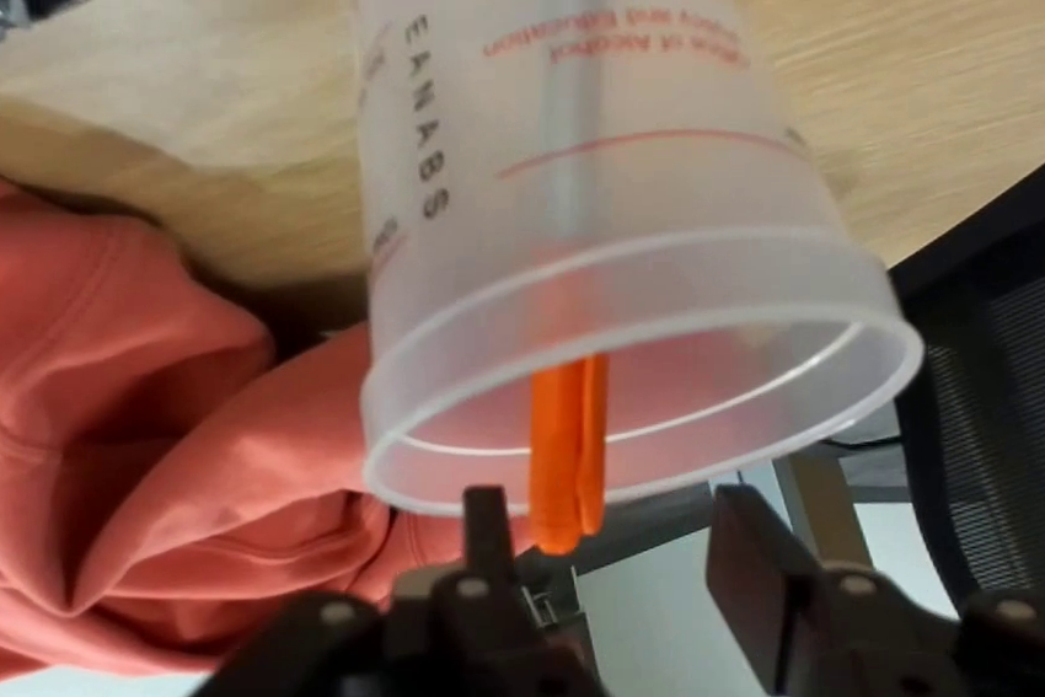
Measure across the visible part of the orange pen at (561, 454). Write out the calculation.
Actual size ~ 1.3 cm
Endpoints: (530, 454), (604, 455)
Apparent size = sqrt((604 - 530)**2 + (455 - 454)**2) = 74 px
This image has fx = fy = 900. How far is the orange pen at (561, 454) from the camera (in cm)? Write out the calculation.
Distance from the camera = focal length * actual size / apparent size = 900 * 1.3 / 74 = 15.8 cm
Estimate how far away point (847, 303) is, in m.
0.13
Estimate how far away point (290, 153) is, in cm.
24.3
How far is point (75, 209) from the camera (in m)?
0.25
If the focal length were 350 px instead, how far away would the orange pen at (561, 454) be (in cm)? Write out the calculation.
Distance from the camera = focal length * actual size / apparent size = 350 * 1.3 / 74 = 6.1 cm
